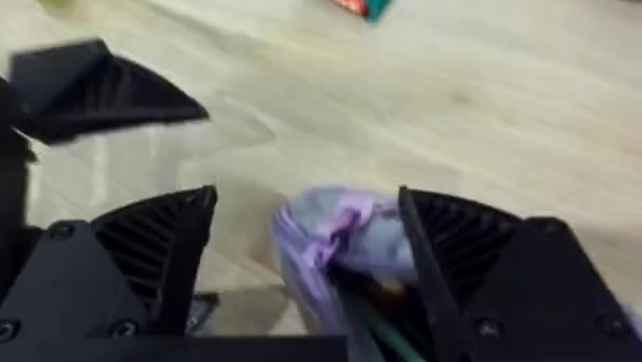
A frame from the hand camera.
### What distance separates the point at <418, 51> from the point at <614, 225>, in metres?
0.146 metres

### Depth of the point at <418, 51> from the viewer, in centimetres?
30.9 centimetres

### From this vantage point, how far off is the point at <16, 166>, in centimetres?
25.2 centimetres

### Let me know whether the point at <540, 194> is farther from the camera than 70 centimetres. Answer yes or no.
no

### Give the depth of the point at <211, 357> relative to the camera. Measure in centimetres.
10.1 centimetres

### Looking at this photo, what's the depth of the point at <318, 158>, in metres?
0.322 metres

